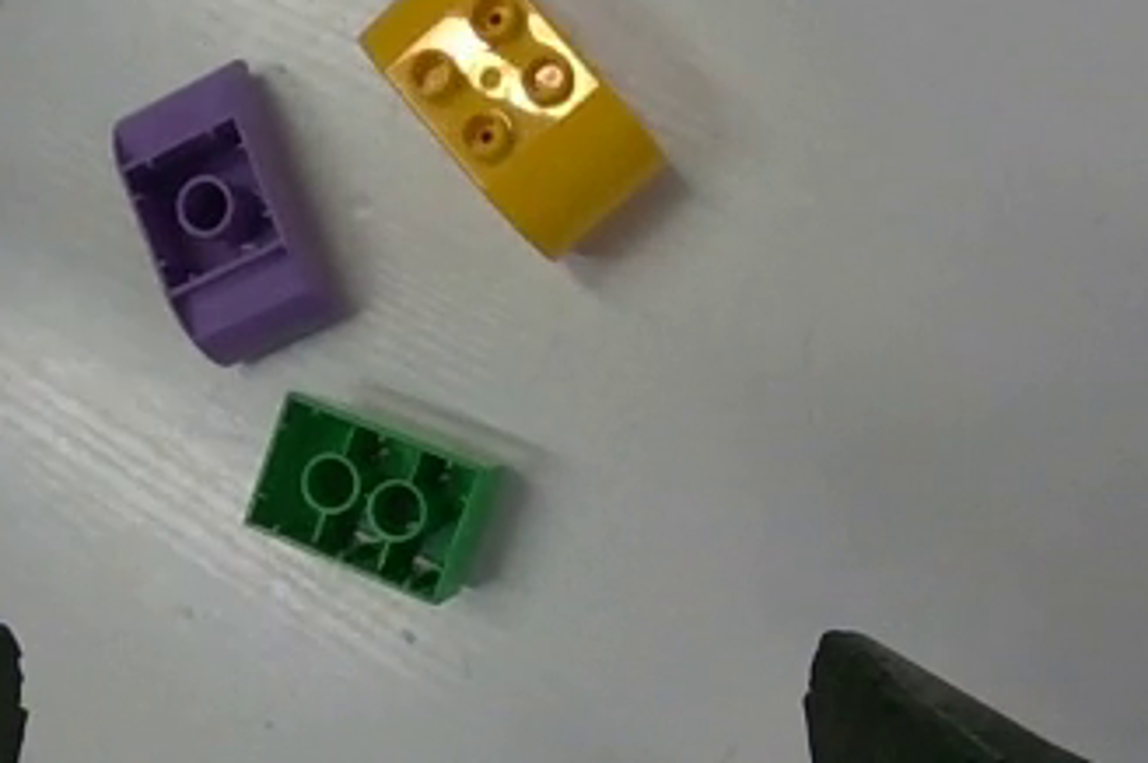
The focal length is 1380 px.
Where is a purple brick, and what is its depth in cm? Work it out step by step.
Location: (201, 159)
Edge pixels: (177, 92), (276, 346)
Span in pixels = √((276 - 177)² + (346 - 92)²) = 273 px
Physical span ≈ 6.0 cm
Distance = focal length × physical span / span in pixels = 1380 × 6.0 / 273 = 30.3 cm
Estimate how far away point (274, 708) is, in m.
0.327
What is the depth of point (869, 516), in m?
0.288
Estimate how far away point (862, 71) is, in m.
0.283
